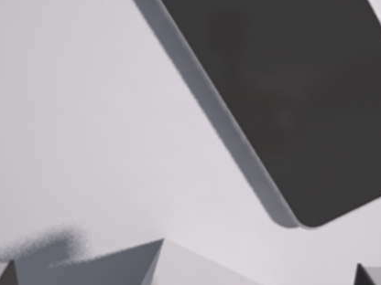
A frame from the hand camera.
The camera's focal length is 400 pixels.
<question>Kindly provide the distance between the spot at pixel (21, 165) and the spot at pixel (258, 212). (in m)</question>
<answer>Close to 0.118 m.</answer>
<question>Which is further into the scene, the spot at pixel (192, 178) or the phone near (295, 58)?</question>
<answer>The spot at pixel (192, 178) is further away.</answer>
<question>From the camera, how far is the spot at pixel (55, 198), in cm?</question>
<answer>About 19.7 cm from the camera.</answer>
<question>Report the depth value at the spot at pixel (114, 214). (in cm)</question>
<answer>It's 19.6 cm away.</answer>
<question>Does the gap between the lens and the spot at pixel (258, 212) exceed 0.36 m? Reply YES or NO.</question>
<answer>NO</answer>
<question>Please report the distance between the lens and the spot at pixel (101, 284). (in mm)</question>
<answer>I'd estimate 207 mm.</answer>
